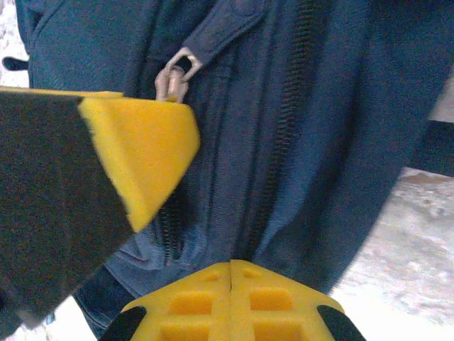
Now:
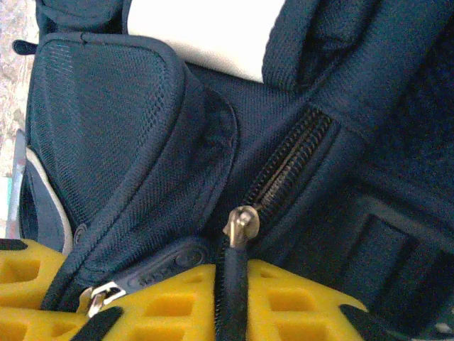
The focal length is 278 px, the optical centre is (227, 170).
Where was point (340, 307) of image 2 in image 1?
on the gripper
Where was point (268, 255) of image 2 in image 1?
on the gripper
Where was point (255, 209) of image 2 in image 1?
moved
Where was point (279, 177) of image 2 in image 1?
moved
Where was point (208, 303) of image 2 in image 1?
on the gripper
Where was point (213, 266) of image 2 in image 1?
on the gripper
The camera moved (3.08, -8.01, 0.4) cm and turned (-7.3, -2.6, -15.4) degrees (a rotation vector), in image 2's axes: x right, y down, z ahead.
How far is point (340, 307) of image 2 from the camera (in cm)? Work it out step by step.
Same point in image 1: it moves with the camera, so can't triangulate
Depth ≈ 6.2 cm
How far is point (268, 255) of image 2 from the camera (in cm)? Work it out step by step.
Same point in image 1: it moves with the camera, so can't triangulate
Depth ≈ 9.2 cm
